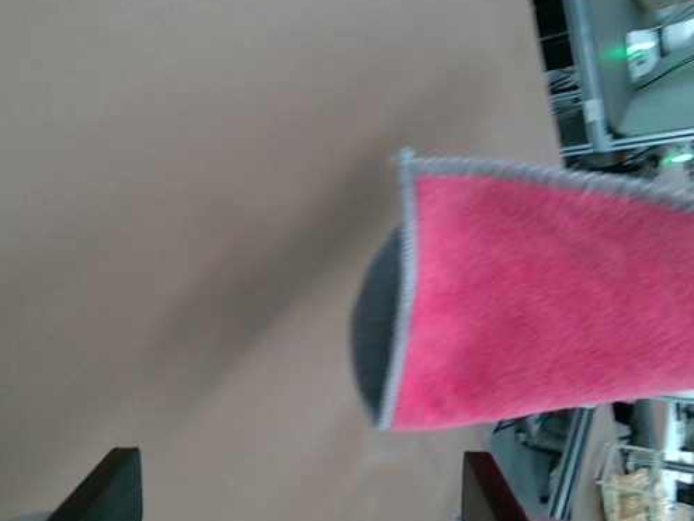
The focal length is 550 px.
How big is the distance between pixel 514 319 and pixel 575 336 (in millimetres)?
28

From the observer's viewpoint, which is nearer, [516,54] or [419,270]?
[419,270]

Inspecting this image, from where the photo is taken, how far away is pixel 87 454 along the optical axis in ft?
1.468

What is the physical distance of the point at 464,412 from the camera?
11.23 inches

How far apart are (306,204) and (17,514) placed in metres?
0.428

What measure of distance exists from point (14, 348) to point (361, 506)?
51.6 centimetres

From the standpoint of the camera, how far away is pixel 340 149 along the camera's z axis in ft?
2.425

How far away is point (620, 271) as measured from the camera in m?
0.247

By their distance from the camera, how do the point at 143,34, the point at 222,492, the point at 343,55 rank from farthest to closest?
the point at 343,55
the point at 222,492
the point at 143,34

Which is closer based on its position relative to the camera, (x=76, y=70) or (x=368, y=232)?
(x=76, y=70)

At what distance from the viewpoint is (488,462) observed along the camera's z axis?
0.141 meters

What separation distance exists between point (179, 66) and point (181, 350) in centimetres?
27.8

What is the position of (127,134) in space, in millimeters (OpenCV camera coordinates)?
(-198, -114, 485)

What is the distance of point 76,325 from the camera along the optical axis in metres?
0.443

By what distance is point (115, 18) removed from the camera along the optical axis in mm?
479

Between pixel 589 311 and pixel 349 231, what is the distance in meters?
0.511

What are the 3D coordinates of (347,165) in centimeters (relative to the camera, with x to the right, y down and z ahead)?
(0.1, -13.2, 75.0)

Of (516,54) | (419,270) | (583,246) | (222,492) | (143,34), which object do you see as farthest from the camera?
(516,54)

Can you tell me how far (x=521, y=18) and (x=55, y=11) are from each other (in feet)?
3.981

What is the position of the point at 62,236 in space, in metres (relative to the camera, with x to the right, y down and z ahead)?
(-0.231, -0.019, 0.436)

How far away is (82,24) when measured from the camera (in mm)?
454

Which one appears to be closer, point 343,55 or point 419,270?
point 419,270

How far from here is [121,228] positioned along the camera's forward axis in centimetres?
47.8
